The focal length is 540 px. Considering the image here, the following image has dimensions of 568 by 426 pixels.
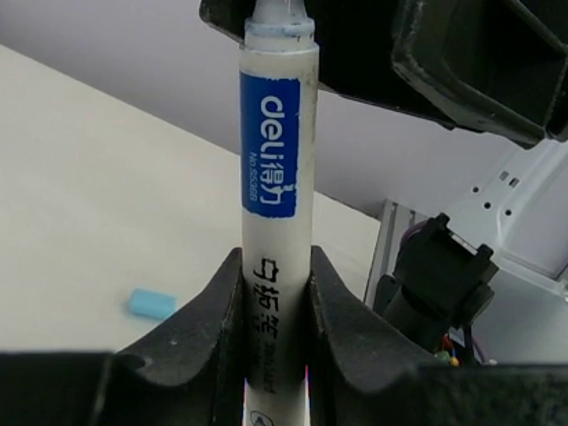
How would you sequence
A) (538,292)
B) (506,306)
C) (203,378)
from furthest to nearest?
(538,292) > (506,306) > (203,378)

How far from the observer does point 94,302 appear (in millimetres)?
483

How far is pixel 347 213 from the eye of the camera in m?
0.773

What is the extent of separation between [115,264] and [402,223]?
43.7 cm

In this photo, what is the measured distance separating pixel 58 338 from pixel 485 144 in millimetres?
614

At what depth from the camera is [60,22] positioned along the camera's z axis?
0.841 m

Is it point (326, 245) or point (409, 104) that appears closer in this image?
point (409, 104)

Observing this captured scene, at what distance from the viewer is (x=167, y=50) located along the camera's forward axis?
2.691 feet

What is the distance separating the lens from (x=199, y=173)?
2.350ft

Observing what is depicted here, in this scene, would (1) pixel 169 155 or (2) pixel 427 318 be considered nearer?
(2) pixel 427 318

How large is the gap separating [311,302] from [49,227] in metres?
0.491

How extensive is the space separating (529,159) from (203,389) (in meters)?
0.469

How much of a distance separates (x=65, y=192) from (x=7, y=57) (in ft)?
1.122

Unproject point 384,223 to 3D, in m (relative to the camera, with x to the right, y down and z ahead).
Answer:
(0.145, 0.014, 0.782)

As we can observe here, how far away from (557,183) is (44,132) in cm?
69.2

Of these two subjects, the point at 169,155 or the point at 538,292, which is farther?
the point at 538,292

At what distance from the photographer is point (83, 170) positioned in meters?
0.631

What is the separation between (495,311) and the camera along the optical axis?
70.1cm

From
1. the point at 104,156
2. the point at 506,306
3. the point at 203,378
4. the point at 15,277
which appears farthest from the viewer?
the point at 506,306

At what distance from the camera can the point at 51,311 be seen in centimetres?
45.8

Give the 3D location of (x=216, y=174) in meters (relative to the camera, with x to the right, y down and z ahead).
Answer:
(-0.092, -0.052, 0.731)

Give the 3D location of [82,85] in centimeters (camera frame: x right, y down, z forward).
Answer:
(-30.3, -19.2, 80.2)

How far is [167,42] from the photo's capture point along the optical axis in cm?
81.4
